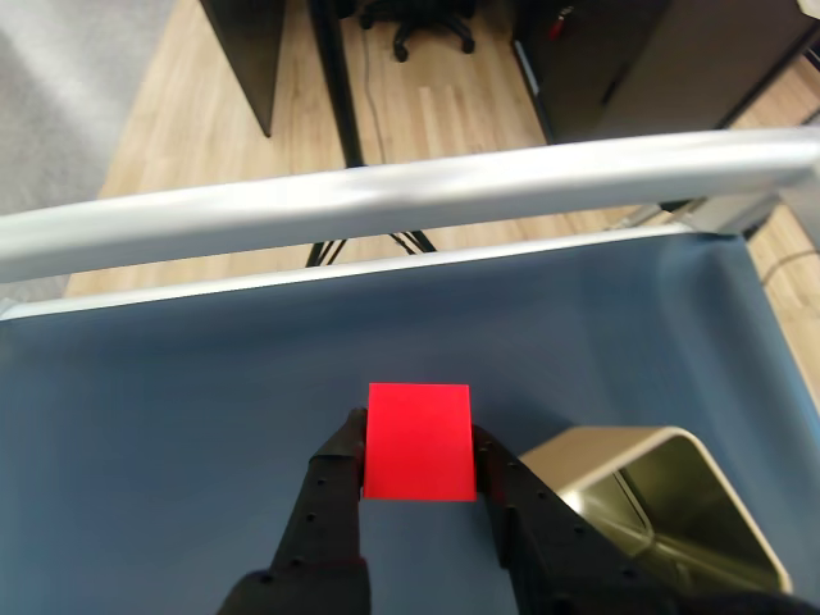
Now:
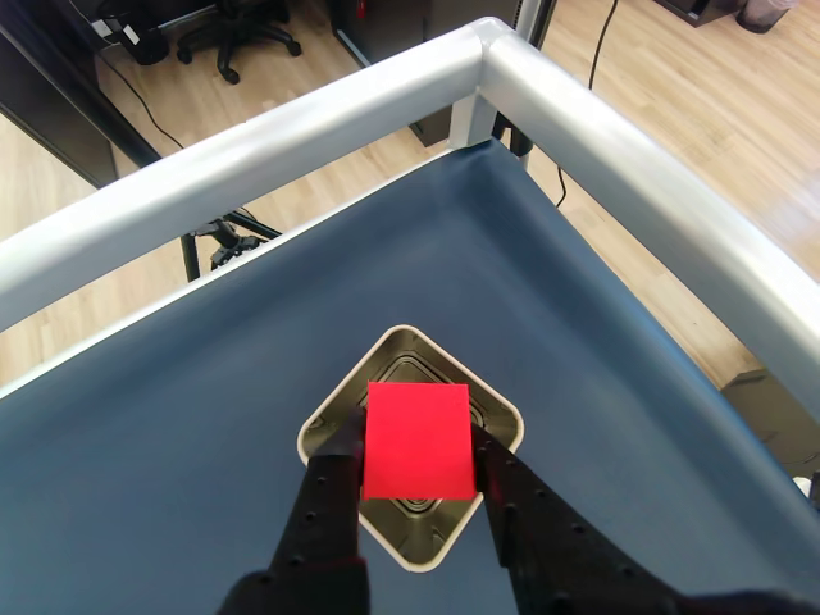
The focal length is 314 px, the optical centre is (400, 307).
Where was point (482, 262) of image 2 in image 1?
[692, 357]
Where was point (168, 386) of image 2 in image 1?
[345, 342]
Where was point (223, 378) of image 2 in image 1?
[397, 358]
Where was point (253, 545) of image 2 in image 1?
[378, 528]
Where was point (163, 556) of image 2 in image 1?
[291, 498]
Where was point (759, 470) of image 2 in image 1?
out of view
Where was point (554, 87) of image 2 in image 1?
out of view
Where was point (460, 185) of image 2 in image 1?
[691, 268]
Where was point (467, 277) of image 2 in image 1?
[671, 365]
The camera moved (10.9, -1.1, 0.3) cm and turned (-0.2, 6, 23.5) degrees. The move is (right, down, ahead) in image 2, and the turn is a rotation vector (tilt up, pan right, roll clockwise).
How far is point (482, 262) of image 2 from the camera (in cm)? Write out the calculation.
Match in image 1: (692, 357)
Lens distortion: small
With the camera's turn undone = (692, 357) rotated by (0.2, -6, -23.5) degrees = (633, 248)
Shift in x = 633 - 482 = 151 px
Pixels from centre = 633 - 400 = 233 px
Depth = (focal length · move right - pixels from centre · move ahead) / shift = (314 · 10.9 - 233 · 0.3) / 151 = (3422.6 - 69.9) / 151 = 3352.7 / 151 = 22.2 cm
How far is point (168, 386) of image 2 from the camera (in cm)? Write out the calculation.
Match in image 1: (345, 342)
Lens distortion: small
With the camera's turn undone = (345, 342) rotated by (0.2, -6, -23.5) degrees = (330, 368)
Shift in x = 330 - 168 = 162 px
Pixels from centre = 330 - 400 = -70 px
Depth = (focal length · move right - pixels from centre · move ahead) / shift = (314 · 10.9 - (-70) · 0.3) / 162 = (3422.6 - (-21)) / 162 = 3443.6 / 162 = 21.3 cm
